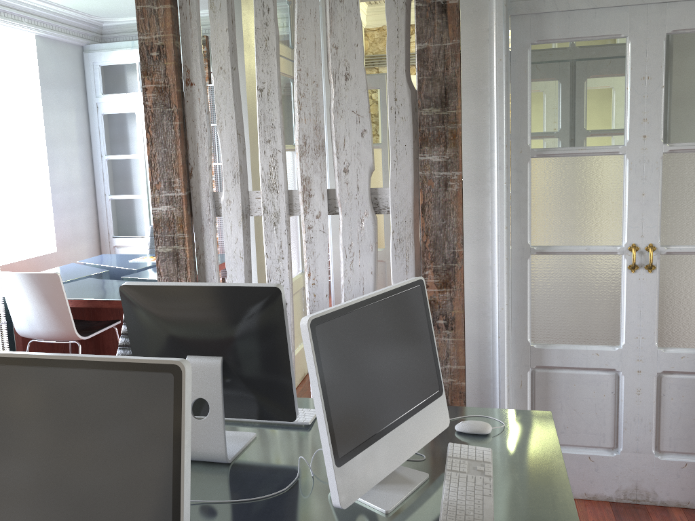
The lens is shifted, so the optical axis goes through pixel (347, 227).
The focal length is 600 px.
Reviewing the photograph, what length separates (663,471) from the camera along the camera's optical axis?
8.38 ft

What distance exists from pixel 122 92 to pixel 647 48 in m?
5.79

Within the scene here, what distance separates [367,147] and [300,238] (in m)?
1.65

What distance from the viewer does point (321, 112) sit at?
8.77 feet

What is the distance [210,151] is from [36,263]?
377 cm

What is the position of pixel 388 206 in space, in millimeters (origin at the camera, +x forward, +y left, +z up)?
(2681, -183, 91)

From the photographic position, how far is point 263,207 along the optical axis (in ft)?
9.16

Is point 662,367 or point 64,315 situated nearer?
point 662,367

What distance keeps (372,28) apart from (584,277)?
4.19m

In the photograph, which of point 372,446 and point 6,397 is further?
point 372,446

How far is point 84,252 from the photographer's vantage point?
6.40m

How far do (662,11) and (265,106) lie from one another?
5.46ft

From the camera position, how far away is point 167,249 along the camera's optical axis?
288 cm

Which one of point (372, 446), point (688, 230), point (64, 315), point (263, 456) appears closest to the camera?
point (372, 446)

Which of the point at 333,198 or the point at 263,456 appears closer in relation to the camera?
the point at 263,456

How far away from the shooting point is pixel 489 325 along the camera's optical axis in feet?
8.50

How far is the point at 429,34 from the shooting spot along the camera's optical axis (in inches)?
97.9

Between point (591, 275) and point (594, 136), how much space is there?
582mm

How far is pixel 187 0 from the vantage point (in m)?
2.74

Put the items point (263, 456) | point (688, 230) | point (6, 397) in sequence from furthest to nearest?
point (688, 230)
point (263, 456)
point (6, 397)

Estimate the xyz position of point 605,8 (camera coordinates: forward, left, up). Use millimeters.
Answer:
(2371, -1019, 862)

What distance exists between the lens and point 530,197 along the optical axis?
2542 mm

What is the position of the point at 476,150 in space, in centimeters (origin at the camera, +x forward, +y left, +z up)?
(251, -54, 32)
